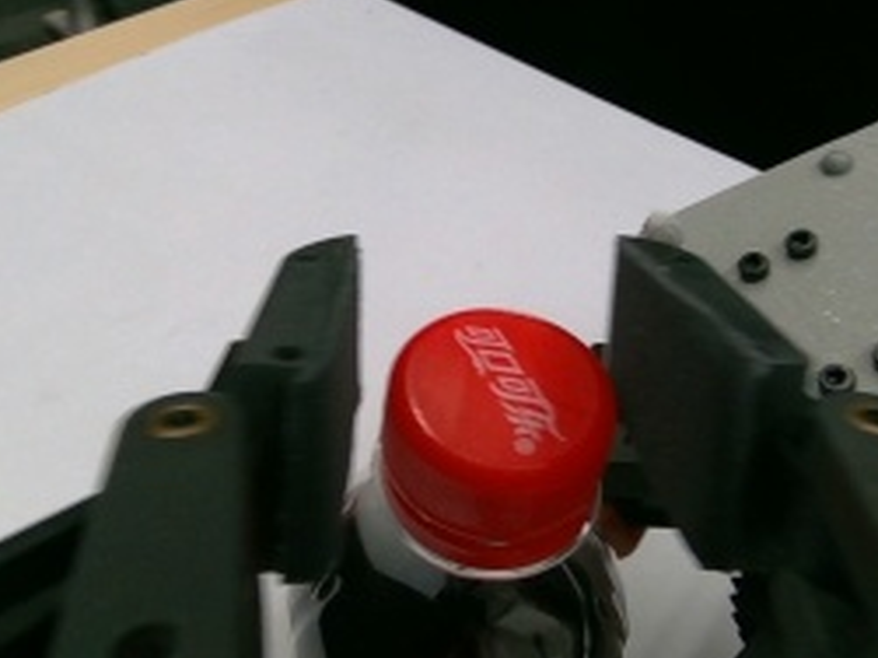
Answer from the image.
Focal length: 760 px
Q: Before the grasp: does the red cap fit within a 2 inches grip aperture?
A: yes
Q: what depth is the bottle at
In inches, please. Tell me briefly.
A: Approximately 4 inches.
